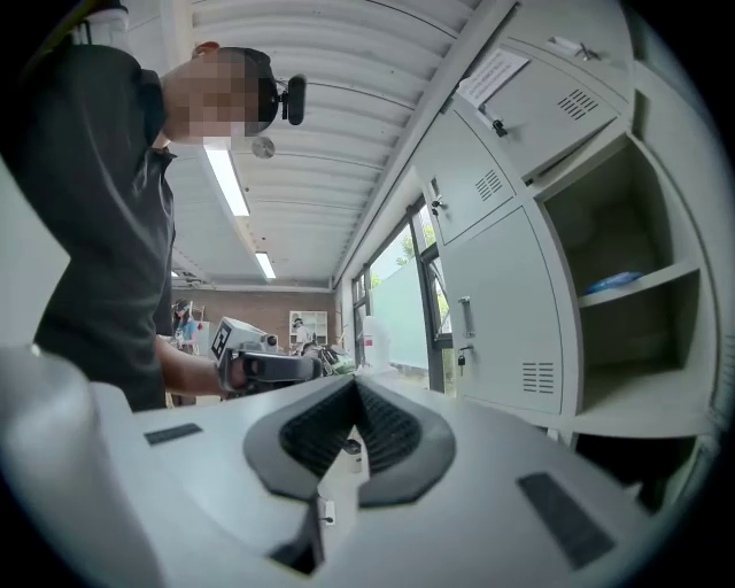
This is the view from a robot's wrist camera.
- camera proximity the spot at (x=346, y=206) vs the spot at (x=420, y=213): spot at (x=420, y=213)
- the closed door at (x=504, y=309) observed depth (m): 0.32
